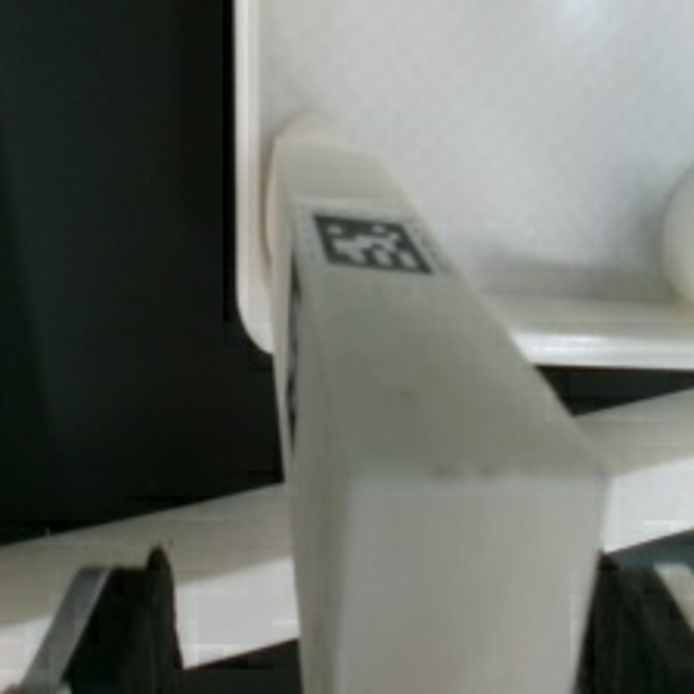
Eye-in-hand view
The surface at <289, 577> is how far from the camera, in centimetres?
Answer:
17.9 cm
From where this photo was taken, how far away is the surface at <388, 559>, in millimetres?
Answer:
50 mm
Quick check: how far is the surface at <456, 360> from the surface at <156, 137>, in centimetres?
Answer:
13.8 cm
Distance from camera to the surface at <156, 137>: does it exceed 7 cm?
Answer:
yes
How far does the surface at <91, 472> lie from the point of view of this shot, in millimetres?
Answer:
190 mm
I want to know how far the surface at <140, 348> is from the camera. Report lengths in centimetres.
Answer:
18.3 cm
